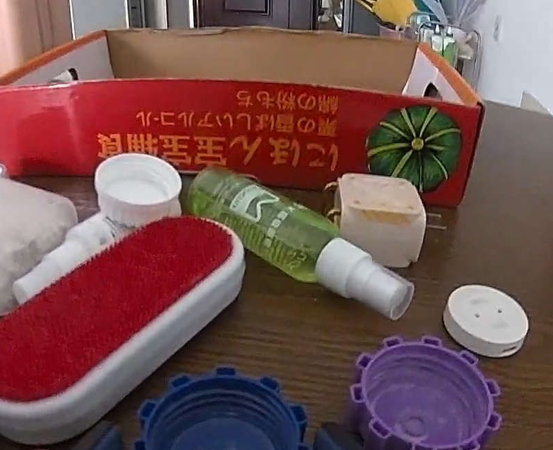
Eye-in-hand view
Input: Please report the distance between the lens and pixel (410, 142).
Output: Roughly 29.8 centimeters.
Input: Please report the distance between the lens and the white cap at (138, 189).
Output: Roughly 23.5 centimeters.
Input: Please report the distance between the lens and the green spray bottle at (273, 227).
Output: Roughly 23.5 centimeters.
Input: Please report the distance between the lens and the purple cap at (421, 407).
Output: Roughly 15.8 centimeters.
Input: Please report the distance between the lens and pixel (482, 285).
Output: Roughly 25.1 centimeters.
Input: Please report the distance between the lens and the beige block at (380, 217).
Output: Roughly 24.4 centimeters.
